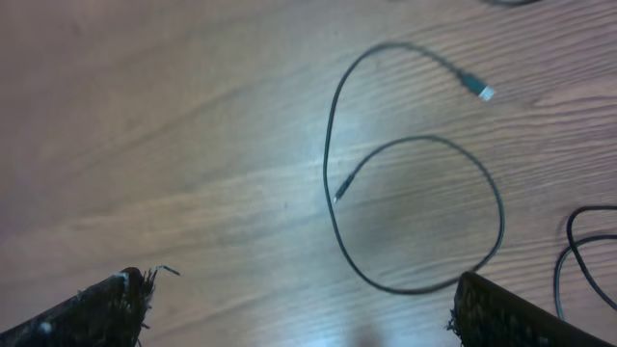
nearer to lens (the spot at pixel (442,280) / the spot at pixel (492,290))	The spot at pixel (492,290).
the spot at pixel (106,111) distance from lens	47 centimeters.
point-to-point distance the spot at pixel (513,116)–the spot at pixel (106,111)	56 centimeters.
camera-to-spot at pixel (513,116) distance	37 centimeters.
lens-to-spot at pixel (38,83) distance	49 centimeters.
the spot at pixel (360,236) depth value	41 centimeters.
